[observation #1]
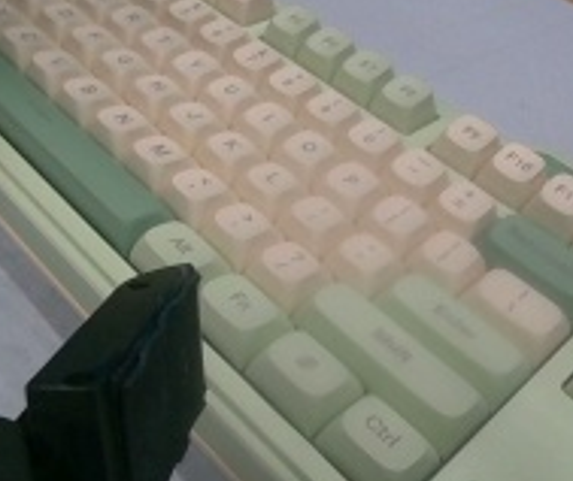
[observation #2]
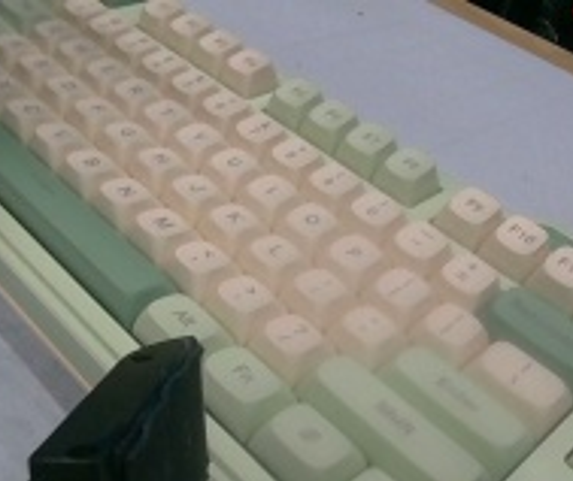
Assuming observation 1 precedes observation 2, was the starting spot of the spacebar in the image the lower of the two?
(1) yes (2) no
(2) no

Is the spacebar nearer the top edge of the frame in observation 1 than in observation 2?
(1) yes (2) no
(1) yes

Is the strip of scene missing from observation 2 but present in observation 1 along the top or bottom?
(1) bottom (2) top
(1) bottom

